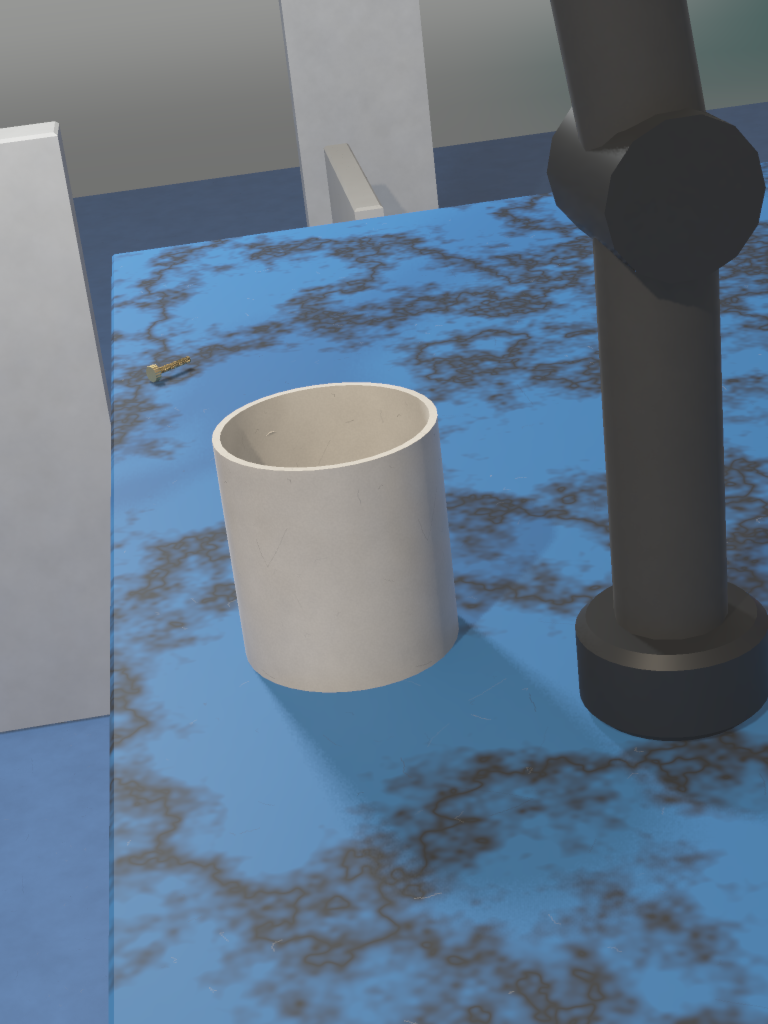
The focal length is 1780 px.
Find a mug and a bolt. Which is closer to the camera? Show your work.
Mug: at (338, 535), depth ≈ 65.3 cm
Bolt: at (157, 371), depth ≈ 101.3 cm
Comparison: 65.3 < 101.3
Answer: mug
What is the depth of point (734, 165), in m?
0.546
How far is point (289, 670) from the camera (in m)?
0.684
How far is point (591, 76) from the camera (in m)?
0.542
